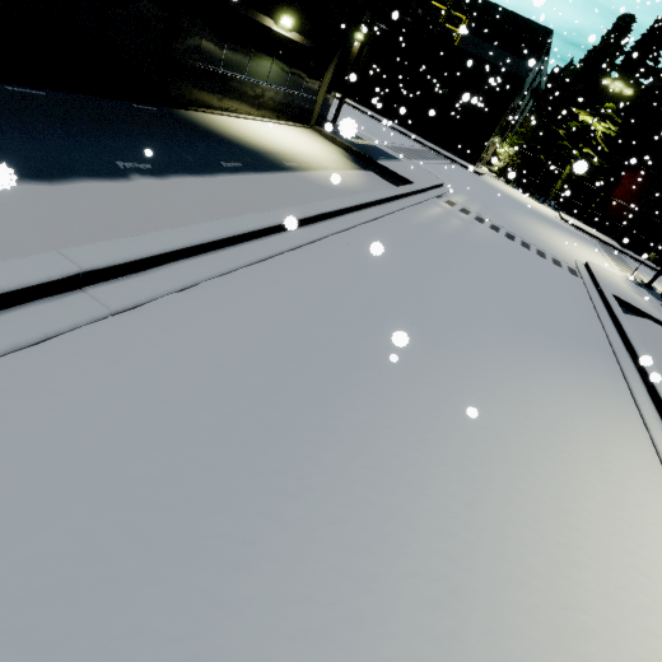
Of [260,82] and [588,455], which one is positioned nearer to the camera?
[588,455]

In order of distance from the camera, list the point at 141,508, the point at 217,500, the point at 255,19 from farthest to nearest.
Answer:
the point at 255,19 > the point at 217,500 > the point at 141,508

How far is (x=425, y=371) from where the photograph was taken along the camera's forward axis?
535 cm

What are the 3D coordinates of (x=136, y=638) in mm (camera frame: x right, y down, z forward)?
(-991, 1575, 2155)

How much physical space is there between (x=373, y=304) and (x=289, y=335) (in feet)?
6.42

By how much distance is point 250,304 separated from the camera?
498 centimetres

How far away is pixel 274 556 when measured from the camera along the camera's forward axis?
2728mm

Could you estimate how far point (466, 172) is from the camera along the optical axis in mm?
31365

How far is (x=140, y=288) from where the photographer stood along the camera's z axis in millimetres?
4273

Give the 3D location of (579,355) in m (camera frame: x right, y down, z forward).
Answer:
(5.20, 0.51, 8.29)

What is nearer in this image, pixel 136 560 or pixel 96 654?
pixel 96 654

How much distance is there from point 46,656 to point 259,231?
5.24 meters

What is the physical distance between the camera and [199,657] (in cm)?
219

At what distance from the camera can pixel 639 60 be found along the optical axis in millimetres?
30626

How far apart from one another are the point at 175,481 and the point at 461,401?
139 inches

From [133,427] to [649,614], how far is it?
4.72 metres

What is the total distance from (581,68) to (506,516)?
47.0 metres

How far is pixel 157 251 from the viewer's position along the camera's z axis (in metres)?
4.57

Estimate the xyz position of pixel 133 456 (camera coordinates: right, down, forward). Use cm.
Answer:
(-138, 87, 292)

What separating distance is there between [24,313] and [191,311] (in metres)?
1.41

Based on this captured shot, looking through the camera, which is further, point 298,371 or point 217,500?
point 298,371

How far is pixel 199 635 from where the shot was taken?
2255mm

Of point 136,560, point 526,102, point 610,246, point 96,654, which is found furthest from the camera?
point 526,102
